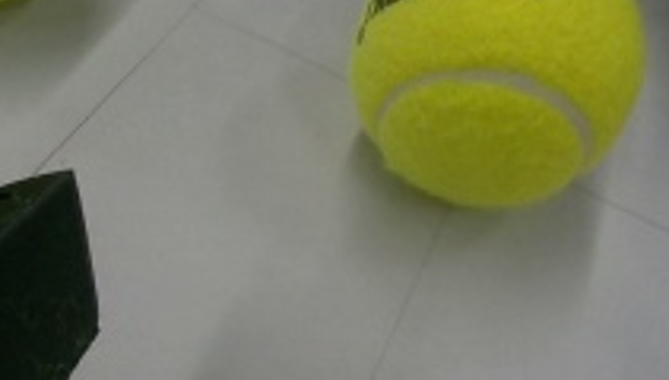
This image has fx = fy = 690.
Point column 416, row 26 appears at a camera distance of 14.3 cm.
In the real scene, point column 258, row 163 and point column 312, row 226 are separated by 2.3 cm, point to point.
From the camera's viewpoint, the farther of point column 629, row 226 and point column 483, row 201 is point column 629, row 226.
The Euclidean distance from point column 629, row 226 to point column 429, row 175 measures 7.0 cm.
Point column 429, row 175 is at a depth of 15.8 cm.
The distance from the camera to point column 312, row 226 is 17.0 cm.
